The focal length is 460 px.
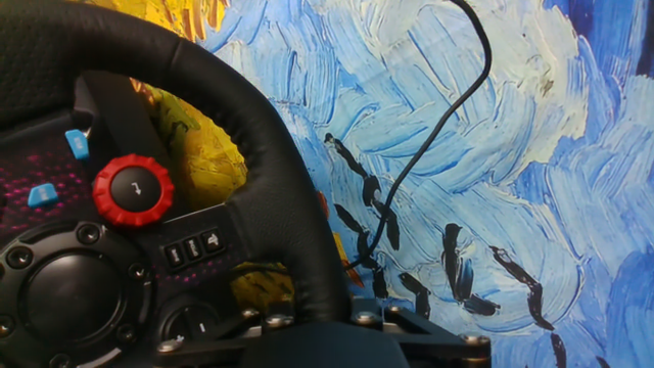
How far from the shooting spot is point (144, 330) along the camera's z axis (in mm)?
220

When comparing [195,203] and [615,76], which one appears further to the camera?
[195,203]

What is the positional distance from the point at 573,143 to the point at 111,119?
30.3 cm

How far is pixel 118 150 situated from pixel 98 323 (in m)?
0.11

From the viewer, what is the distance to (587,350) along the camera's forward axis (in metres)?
0.33

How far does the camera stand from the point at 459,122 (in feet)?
1.06

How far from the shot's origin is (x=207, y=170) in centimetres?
36.3

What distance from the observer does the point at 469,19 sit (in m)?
0.31

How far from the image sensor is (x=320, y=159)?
0.34 metres

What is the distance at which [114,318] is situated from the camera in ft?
0.70

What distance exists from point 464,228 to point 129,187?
0.732 feet

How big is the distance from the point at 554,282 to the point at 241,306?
23.4cm

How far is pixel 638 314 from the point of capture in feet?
1.04

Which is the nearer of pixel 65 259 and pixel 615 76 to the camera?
pixel 65 259

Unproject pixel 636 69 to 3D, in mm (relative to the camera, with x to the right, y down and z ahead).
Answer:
(200, -72, 302)

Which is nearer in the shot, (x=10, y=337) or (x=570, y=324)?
(x=10, y=337)

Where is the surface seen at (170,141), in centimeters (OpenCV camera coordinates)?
(-12.7, -3.0, 36.7)

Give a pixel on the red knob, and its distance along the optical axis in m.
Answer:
(133,189), 0.223 m

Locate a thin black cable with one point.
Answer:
(423, 148)
